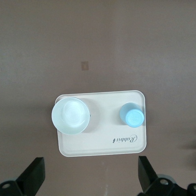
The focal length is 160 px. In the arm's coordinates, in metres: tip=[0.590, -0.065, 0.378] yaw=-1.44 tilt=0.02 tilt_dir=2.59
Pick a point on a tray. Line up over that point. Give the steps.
Tray: at (92, 147)
Spot straight below the gripper: (100, 106)
Gap right in the picture ≈ -0.032 m
Gap up in the picture ≈ -0.146 m
Picture right, in the arm's axes = (cos(yaw), sin(yaw)) = (cos(-1.44), sin(-1.44)) = (0.130, -0.991)
Picture up, in the arm's axes = (-sin(yaw), cos(yaw)) = (0.991, 0.130)
Move = gap right × picture right + gap up × picture up = -0.032 × (0.130, -0.991) + (-0.146) × (0.991, 0.130) = (-0.149, 0.013) m
Target = tip + move = (0.590, -0.065) + (-0.149, 0.013) = (0.441, -0.052) m
Distance to move = √((-0.149)² + 0.013²) = 0.150 m
Lined up to begin with (within 0.02 m)? 0.150 ≥ 0.02, so no
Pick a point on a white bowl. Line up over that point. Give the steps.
White bowl: at (70, 115)
Spot straight below the gripper: (100, 106)
Gap right in the picture ≈ -0.103 m
Gap up in the picture ≈ -0.028 m
Picture right, in the arm's axes = (cos(yaw), sin(yaw)) = (cos(-1.44), sin(-1.44)) = (0.130, -0.991)
Picture up, in the arm's axes = (-sin(yaw), cos(yaw)) = (0.991, 0.130)
Move = gap right × picture right + gap up × picture up = -0.103 × (0.130, -0.991) + (-0.028) × (0.991, 0.130) = (-0.041, 0.098) m
Target = tip + move = (0.590, -0.065) + (-0.041, 0.098) = (0.549, 0.033) m
Distance to move = √((-0.041)² + 0.098²) = 0.106 m
Lined up to begin with (within 0.02 m)? 0.106 ≥ 0.02, so no
